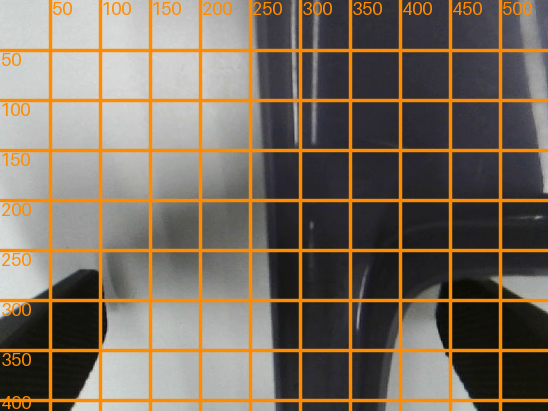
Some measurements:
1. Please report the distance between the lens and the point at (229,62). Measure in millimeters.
about 114 millimetres
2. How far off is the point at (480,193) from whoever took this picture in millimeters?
about 122 millimetres
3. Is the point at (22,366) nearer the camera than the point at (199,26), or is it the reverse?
the point at (22,366)
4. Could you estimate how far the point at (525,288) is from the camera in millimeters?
about 137 millimetres
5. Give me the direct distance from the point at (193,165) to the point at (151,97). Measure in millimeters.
about 23 millimetres
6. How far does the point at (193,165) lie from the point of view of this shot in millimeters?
about 127 millimetres
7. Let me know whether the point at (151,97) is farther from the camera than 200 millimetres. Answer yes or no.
no
